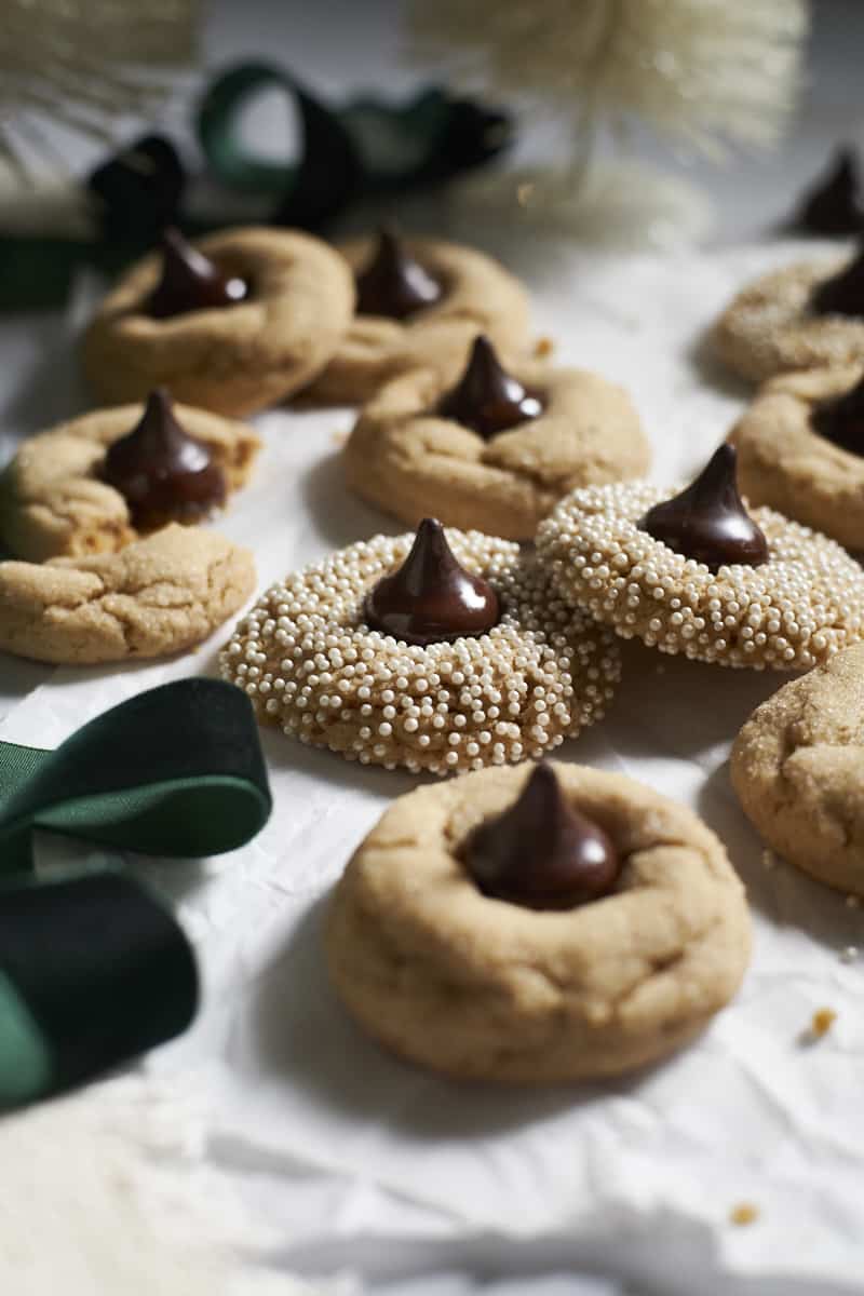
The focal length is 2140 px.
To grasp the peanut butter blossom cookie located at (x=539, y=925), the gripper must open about 6 cm.
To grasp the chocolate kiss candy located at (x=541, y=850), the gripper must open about 2 cm.
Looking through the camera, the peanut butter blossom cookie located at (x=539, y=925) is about 29 cm away.
